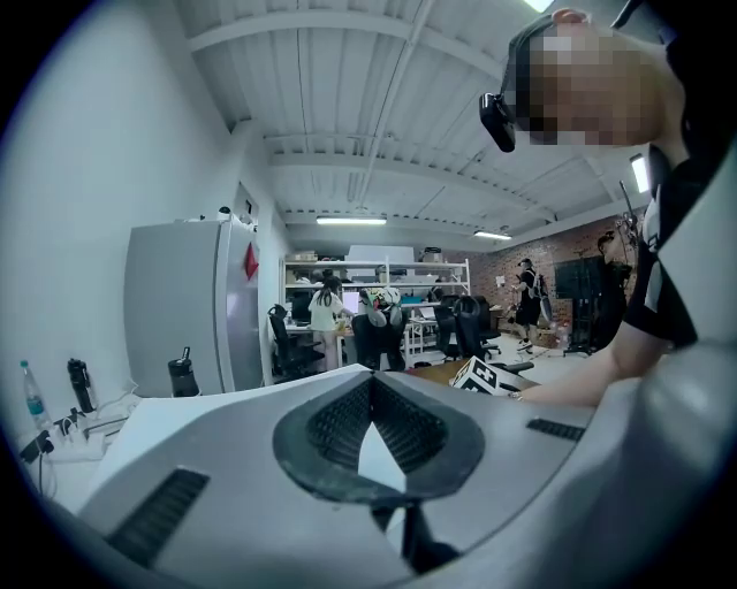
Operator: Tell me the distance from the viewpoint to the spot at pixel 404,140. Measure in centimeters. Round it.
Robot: The spot at pixel 404,140 sits about 161 cm away.
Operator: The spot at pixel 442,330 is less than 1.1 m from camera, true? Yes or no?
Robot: No
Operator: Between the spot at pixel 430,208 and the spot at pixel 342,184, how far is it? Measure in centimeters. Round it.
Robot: About 179 cm apart.
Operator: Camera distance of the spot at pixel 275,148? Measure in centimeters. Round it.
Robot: About 158 cm.
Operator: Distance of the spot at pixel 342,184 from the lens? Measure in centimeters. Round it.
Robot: About 246 cm.
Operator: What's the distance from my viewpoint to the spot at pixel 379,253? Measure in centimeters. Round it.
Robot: About 391 cm.
